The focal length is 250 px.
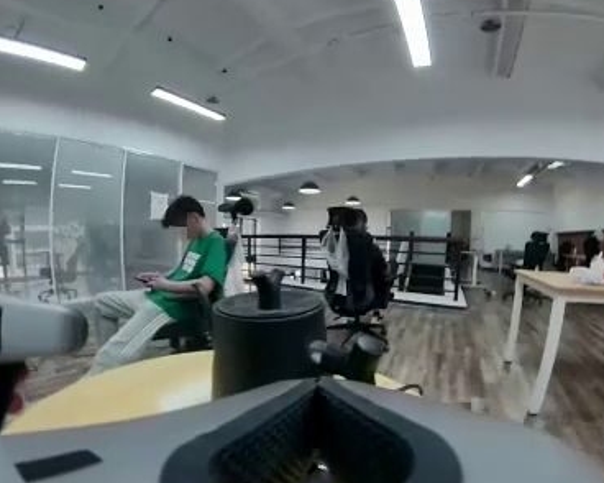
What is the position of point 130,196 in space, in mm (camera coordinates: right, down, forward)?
(-3017, -823, 3902)

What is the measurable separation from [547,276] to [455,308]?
1976 millimetres

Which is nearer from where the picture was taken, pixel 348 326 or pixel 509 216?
pixel 348 326

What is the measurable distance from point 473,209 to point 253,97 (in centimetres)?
553.2

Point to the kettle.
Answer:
(266, 339)

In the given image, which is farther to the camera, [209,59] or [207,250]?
[209,59]

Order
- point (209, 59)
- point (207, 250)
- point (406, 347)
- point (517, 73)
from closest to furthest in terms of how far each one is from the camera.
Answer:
1. point (207, 250)
2. point (406, 347)
3. point (517, 73)
4. point (209, 59)

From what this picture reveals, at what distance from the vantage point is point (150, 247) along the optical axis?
4.26 meters

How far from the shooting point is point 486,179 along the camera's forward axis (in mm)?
5044

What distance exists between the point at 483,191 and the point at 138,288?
25.311 feet

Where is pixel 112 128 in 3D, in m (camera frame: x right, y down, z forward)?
(-3.214, -1.936, 3.494)

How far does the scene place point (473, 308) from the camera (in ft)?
9.75

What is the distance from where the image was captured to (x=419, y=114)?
3340mm

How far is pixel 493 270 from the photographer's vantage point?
194.43 inches

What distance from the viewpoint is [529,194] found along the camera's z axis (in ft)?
14.68

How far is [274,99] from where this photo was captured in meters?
4.47

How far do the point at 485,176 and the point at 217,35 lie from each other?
6.14m

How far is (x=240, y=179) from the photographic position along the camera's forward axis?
5281mm
